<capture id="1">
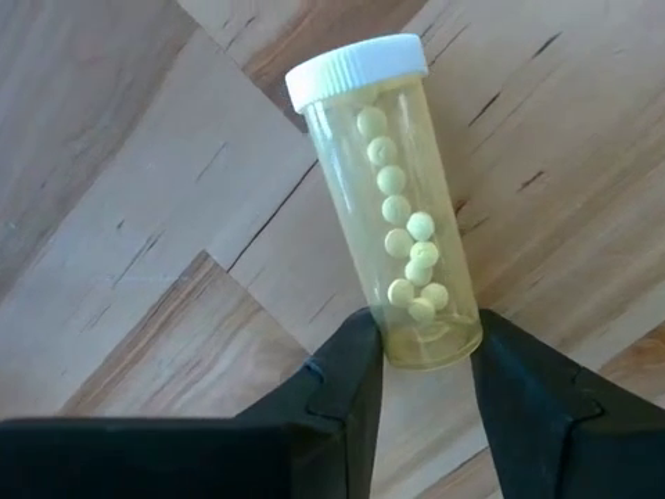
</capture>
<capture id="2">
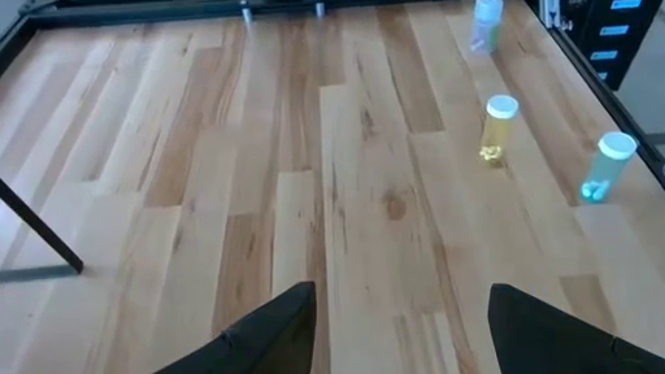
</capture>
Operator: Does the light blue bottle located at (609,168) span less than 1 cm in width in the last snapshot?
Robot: No
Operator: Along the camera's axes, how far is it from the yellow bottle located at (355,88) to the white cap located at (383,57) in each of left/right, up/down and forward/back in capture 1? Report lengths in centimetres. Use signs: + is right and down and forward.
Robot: [0.5, -0.5, -0.1]
